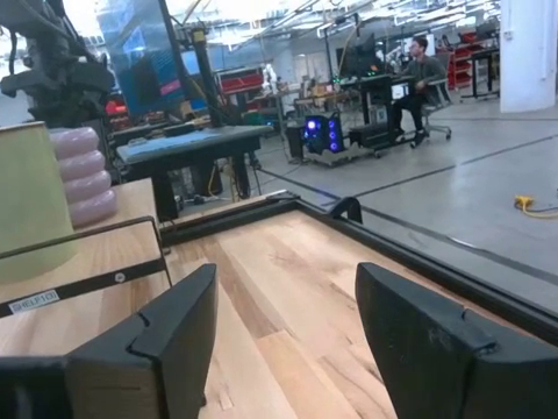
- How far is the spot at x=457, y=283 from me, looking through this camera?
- ~0.438 m
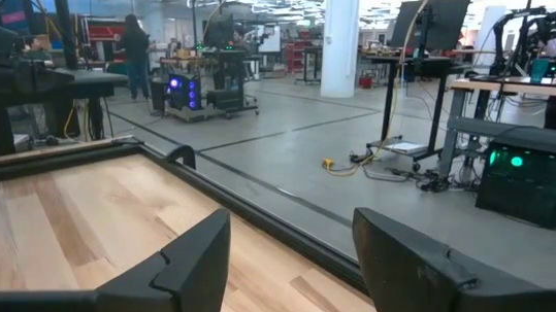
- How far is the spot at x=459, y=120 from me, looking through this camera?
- ~2.565 m
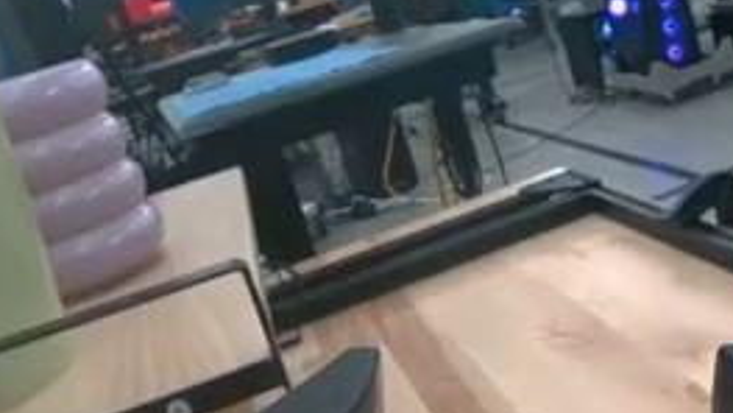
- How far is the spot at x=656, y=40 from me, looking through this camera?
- ~4.506 m
